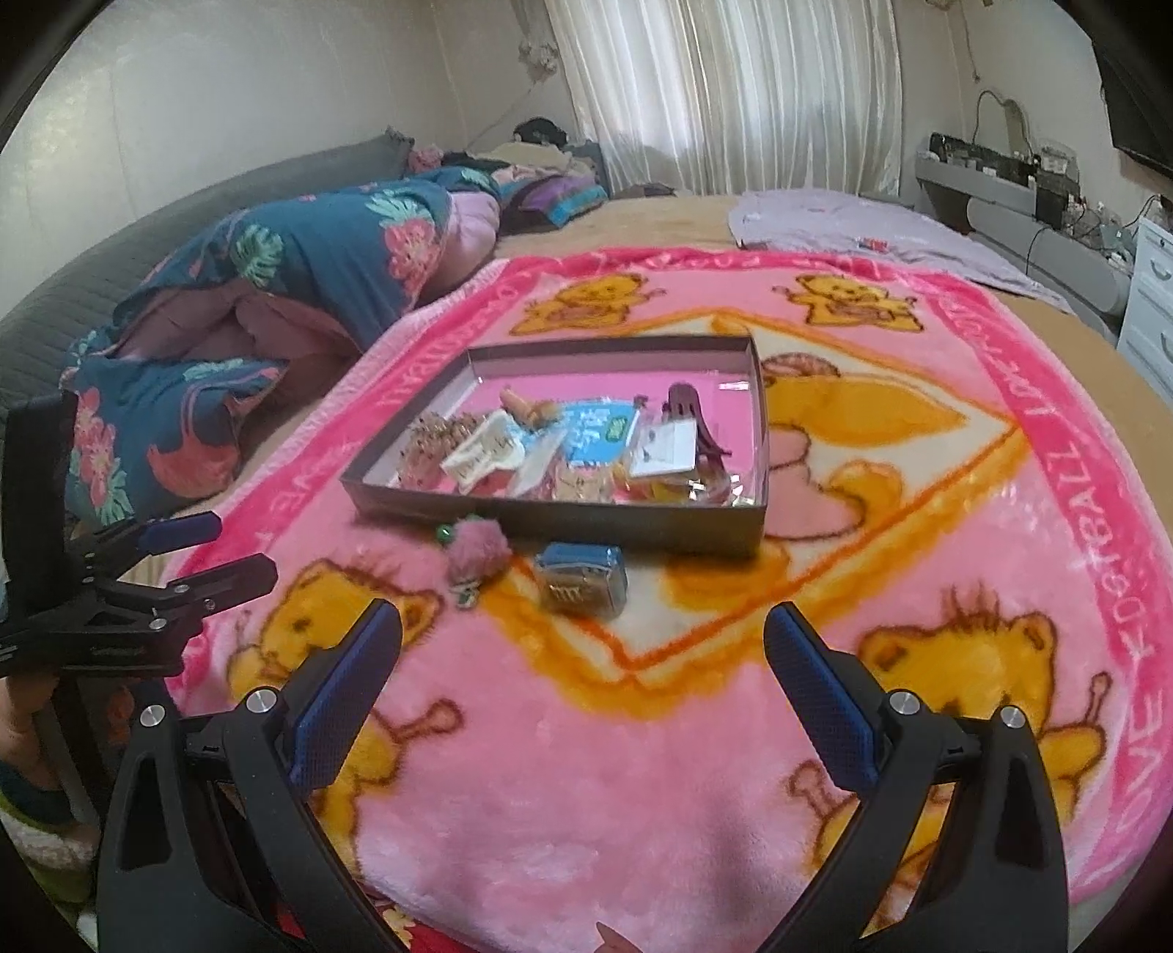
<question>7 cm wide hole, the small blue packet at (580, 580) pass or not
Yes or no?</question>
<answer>yes</answer>
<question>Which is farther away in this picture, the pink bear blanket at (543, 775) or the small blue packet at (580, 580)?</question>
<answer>small blue packet</answer>
